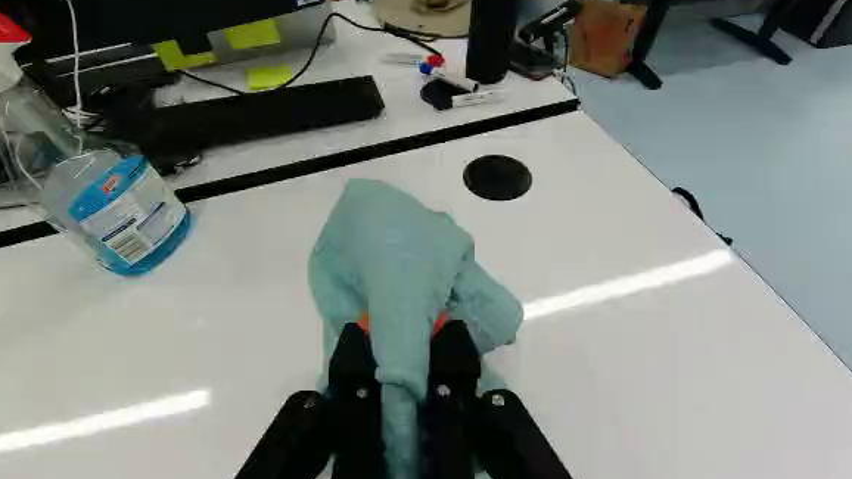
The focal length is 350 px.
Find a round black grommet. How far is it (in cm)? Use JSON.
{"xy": [496, 177], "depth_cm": 47.3}
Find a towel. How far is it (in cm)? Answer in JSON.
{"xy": [391, 260], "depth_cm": 16.5}
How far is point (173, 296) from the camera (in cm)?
39.5
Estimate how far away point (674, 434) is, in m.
0.28
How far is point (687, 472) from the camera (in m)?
0.26
